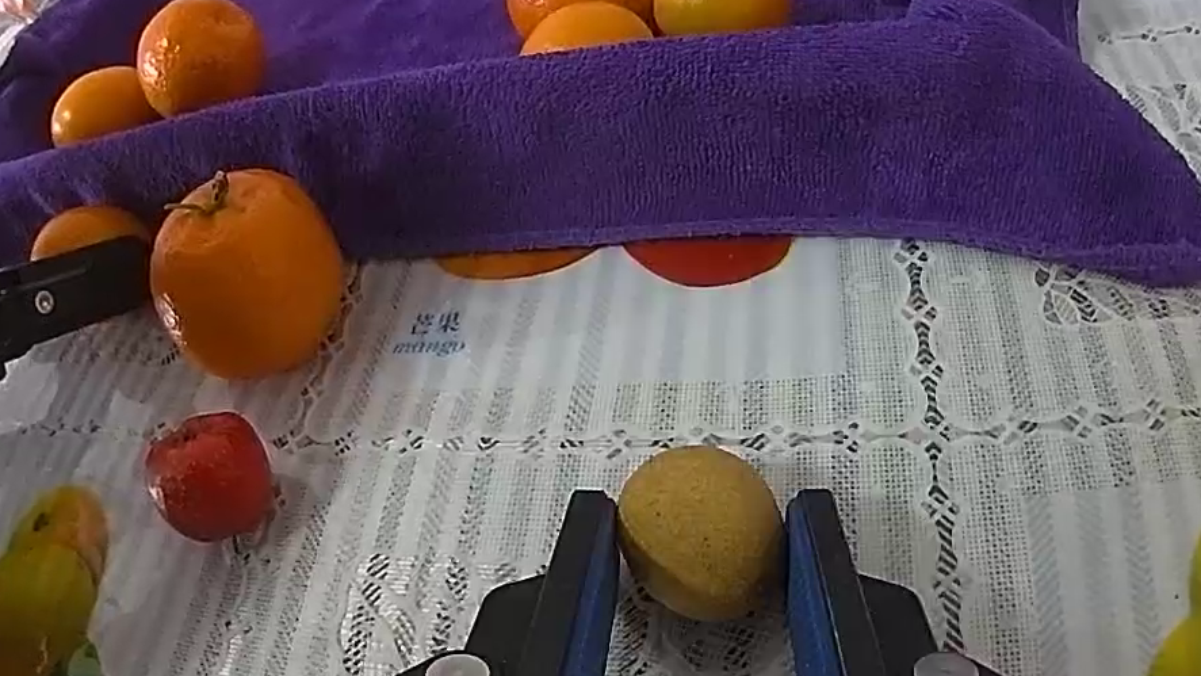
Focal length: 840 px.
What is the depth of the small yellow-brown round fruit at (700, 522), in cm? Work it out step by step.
True size ≈ 2.4 cm
Edges: (700, 446), (700, 619)
Apparent size = 619 - 446 = 173 px
Depth = focal length · true size / apparent size = 840 · 2.4 / 173 = 11.7 cm
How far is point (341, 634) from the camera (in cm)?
12.2
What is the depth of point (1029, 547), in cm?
11.7
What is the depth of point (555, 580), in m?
0.092
